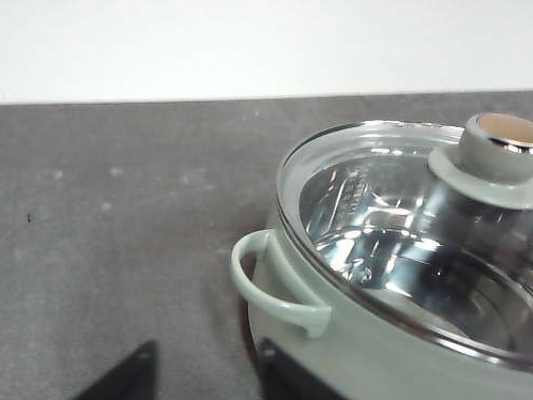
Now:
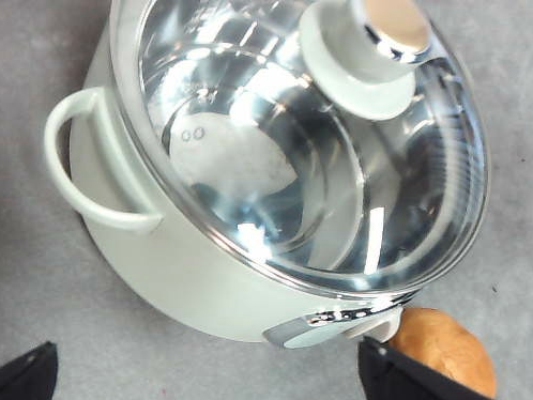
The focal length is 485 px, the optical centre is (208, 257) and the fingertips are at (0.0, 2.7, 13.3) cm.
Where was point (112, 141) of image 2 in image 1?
[283, 261]
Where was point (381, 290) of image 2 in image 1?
out of view
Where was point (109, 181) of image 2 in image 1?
[281, 297]
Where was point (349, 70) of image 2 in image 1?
[489, 179]
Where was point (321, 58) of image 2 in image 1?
[461, 178]
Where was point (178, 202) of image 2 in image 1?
[347, 290]
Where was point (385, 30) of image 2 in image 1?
[509, 137]
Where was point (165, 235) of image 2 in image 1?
[337, 332]
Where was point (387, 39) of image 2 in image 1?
[513, 141]
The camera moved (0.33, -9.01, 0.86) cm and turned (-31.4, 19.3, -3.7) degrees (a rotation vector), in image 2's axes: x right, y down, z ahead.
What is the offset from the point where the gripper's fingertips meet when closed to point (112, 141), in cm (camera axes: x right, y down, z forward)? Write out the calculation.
Match in image 1: (283, 261)
Lens distortion: small
With the camera's turn undone = (283, 261) rotated by (31.4, -19.3, 3.7) degrees = (122, -37)
Parallax in y = -37 - 141 = -178 px
Pixels from centre = -37 - 257 = -294 px
Depth = (focal length * move down - pixels from centre * move ahead) / parallax = (485 * (-9.01) - (-294) * 0.86) / (-178) = (-4369.85 - (-252.84)) / (-178) = -4117.01 / (-178) = 23.1 cm
Right of the camera = (x - centre x) * depth / focal length = (112 - 208) * 23.1 / 485 = -4.6 cm
Down from the camera = (y - centre y) * depth / focal length = (141 - 257) * 23.1 / 485 = -5.5 cm
Offset = (right, down, depth) - fingertips = (-4.6, -5.5, 23.1) - (0.0, 2.7, 13.3) = (-4.6, -8.2, 9.8) cm
Between the fingers? no
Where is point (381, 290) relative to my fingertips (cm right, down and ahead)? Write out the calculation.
Match in image 1: out of view, so can't triangulate
Estimated depth ~ 24.8 cm
Right of the camera = (x - centre x) * depth / focal length = (381 - 208) * 24.8 / 485 = 8.8 cm
Down from the camera = (y - centre y) * depth / focal length = (290 - 257) * 24.8 / 485 = 1.7 cm
Offset = (right, down, depth) - fingertips = (8.8, 1.7, 24.8) - (0.0, 2.7, 13.3) = (8.8, -1.0, 11.5) cm
Between the fingers? no
